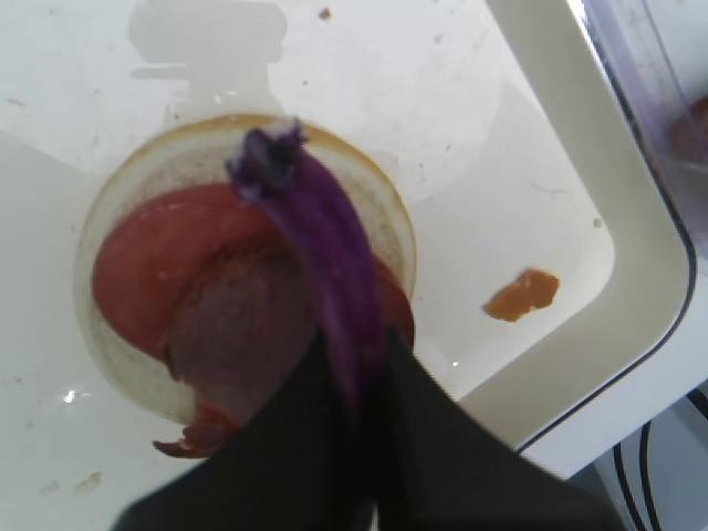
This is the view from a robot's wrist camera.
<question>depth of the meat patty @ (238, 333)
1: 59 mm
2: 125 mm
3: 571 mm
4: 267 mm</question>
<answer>2</answer>
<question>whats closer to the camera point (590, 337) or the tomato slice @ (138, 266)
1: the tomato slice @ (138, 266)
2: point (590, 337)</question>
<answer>1</answer>
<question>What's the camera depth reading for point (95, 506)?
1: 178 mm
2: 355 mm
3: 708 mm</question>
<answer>1</answer>
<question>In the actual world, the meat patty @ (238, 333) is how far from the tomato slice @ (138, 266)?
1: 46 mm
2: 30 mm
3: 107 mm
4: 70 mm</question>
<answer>2</answer>
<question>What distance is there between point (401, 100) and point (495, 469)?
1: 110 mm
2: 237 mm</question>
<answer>1</answer>
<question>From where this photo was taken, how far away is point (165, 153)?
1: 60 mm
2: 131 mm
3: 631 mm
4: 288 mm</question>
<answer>2</answer>
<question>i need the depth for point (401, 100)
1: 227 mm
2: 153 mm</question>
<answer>2</answer>
